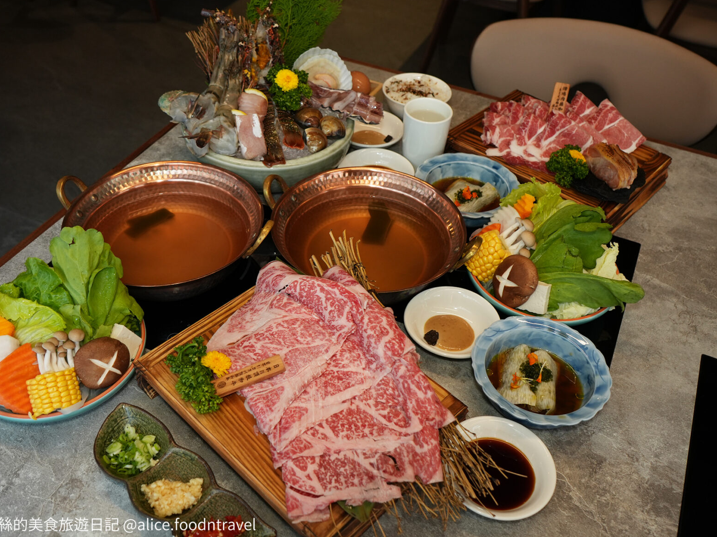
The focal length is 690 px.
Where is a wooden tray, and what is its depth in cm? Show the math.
Position in the image: (253, 444)
Edges: (155, 348), (359, 534)
Span in pixels = √((359 − 155)² + (534 − 348)²) = 276 px
Actual span ≈ 27.2 cm
Depth = focal length × actual span / span in pixels = 690 × 27.2 / 276 = 68.0 cm
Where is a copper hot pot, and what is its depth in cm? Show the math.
Position in the image: (174, 205)
Edges: (62, 203), (266, 233)
Span in pixels = √((266 − 62)² + (233 − 203)²) = 206 px
Actual span ≈ 26.4 cm
Depth = focal length × actual span / span in pixels = 690 × 26.4 / 206 = 88.4 cm
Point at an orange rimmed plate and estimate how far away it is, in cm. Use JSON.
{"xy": [74, 413], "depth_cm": 71.0}
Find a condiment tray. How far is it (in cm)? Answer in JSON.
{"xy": [179, 471], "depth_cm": 65.9}
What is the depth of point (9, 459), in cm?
69.4
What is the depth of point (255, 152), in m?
0.900
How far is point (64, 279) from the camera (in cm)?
73.7
